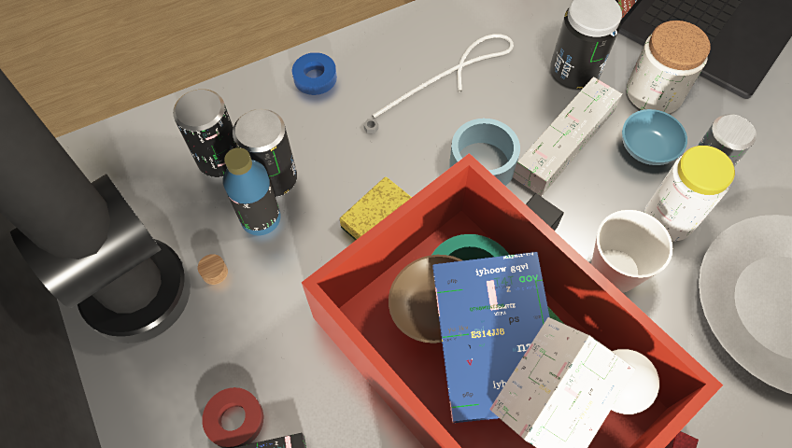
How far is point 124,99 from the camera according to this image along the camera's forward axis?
184.2 cm

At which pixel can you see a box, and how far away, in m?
[561,388], 0.641 m

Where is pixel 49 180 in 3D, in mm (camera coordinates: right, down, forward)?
(-300, -38, 594)

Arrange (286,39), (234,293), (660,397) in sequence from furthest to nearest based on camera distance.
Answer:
1. (286,39)
2. (234,293)
3. (660,397)

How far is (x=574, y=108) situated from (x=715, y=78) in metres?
0.243

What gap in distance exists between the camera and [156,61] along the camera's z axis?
1901 mm

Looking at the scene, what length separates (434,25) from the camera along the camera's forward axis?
1.097 metres

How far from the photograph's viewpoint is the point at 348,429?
81.0cm

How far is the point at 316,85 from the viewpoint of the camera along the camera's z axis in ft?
3.345

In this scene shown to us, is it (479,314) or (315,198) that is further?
(315,198)

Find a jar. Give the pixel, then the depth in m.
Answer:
[691,190], 0.815 m

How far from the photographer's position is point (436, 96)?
1032mm

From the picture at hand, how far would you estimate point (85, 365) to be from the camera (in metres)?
0.848

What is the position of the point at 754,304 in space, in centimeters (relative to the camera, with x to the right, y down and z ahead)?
(45.6, 10.3, 87.4)

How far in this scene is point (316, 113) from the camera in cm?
102.0

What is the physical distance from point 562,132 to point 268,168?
40.5cm

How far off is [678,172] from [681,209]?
5.2cm

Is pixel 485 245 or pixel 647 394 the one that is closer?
pixel 647 394

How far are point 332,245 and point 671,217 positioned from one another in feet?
1.443
